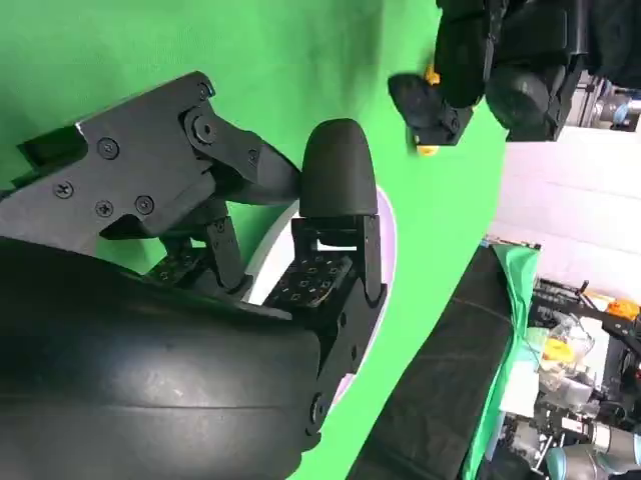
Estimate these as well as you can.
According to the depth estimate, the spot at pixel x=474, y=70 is 204 mm from the camera.
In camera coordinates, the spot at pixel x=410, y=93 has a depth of 224 mm.
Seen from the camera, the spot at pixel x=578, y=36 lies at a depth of 194 mm.
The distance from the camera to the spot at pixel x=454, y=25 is 207 mm.
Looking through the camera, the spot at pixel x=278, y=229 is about 213 mm away.
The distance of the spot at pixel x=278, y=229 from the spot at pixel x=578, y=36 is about 180 mm.
